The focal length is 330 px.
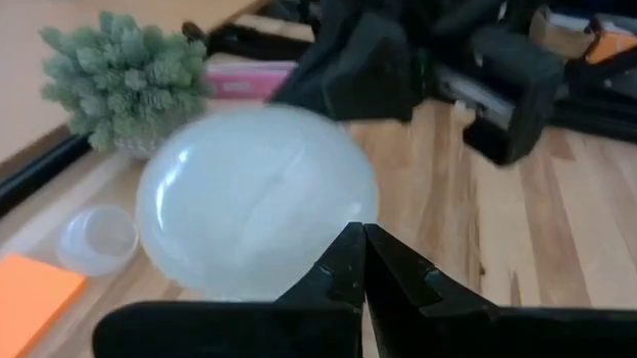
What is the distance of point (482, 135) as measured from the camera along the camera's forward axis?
16.1 cm

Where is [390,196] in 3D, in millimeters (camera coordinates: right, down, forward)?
(78, 19, 357)

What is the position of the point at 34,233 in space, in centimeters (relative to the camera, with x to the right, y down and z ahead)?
(-25.9, 4.9, 30.0)

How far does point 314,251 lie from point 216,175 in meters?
0.048

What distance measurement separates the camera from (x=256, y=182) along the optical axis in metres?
0.128

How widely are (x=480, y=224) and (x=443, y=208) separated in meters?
0.039

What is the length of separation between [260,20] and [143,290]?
0.589 metres

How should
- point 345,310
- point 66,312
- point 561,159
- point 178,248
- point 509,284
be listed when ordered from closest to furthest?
point 345,310
point 178,248
point 66,312
point 509,284
point 561,159

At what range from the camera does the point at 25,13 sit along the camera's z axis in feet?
2.161

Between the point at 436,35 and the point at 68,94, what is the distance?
0.310m

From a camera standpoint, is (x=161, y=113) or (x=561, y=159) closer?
(x=161, y=113)

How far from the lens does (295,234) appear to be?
123mm

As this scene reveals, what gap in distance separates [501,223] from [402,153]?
5.36 inches

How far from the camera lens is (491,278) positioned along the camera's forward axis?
0.294 m

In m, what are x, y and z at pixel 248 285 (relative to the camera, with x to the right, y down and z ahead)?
(-0.026, 0.039, 0.122)

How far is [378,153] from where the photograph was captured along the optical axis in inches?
15.96

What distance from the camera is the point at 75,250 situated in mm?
247

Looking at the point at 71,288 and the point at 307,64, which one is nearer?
the point at 307,64

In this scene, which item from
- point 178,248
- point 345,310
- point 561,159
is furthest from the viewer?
point 561,159

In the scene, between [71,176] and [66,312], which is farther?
[71,176]

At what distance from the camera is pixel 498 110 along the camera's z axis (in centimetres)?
13.7

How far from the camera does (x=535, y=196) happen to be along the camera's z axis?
14.58 inches

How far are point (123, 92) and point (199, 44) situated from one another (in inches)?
3.72
